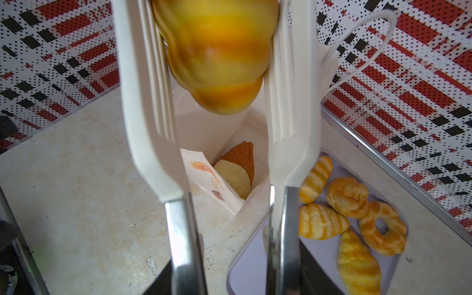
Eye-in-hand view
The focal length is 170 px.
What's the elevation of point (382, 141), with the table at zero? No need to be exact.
It's 0 centimetres up.
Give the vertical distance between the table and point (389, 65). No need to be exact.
Its height is 16 centimetres.
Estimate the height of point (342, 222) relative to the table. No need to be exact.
It's 4 centimetres up.
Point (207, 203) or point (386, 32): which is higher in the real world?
It's point (386, 32).
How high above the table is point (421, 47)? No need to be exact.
Its height is 22 centimetres.
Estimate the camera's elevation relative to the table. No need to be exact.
The camera is at 41 centimetres.
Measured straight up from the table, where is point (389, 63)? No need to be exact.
Its height is 17 centimetres.
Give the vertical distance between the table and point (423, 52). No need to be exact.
It's 21 centimetres up.
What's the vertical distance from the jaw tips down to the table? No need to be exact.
The drop is 30 centimetres.
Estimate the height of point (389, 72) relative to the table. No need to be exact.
It's 15 centimetres up.
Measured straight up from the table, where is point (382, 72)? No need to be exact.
It's 14 centimetres up.
